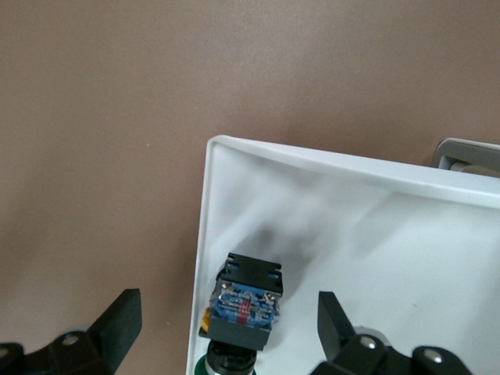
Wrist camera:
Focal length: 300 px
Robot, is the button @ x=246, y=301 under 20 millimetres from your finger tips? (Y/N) Y
